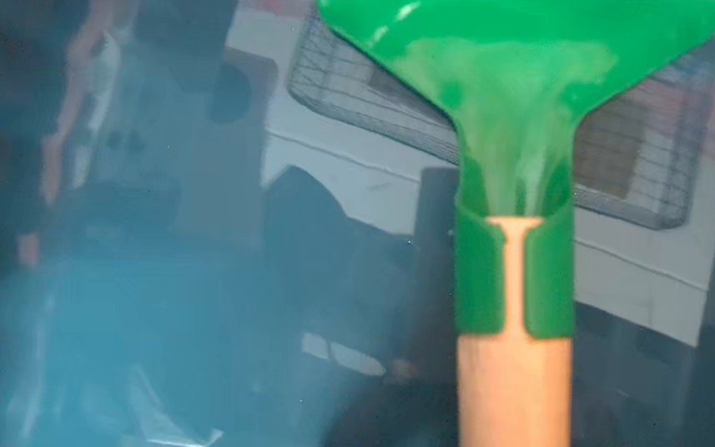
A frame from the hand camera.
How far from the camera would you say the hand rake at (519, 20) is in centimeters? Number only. 8.8
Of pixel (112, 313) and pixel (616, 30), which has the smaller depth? pixel (616, 30)
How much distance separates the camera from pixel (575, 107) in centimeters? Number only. 8.4
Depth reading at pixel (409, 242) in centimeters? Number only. 11.0
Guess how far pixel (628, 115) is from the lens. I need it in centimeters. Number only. 10.2
